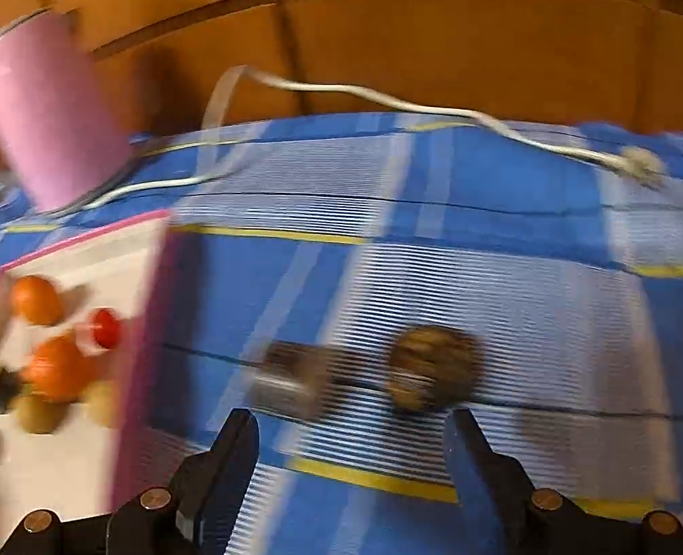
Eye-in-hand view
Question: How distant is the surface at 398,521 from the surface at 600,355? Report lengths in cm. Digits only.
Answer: 13.3

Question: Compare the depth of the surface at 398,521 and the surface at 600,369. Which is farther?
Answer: surface at 600,369

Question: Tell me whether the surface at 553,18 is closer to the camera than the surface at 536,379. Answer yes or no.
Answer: No

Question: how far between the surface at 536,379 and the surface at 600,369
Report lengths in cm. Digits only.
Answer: 3.7

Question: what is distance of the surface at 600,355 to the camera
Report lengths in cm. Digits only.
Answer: 18.6

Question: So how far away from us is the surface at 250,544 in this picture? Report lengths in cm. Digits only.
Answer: 14.6

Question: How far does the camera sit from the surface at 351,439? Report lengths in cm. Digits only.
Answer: 17.9

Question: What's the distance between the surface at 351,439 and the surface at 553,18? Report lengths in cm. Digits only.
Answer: 42.1

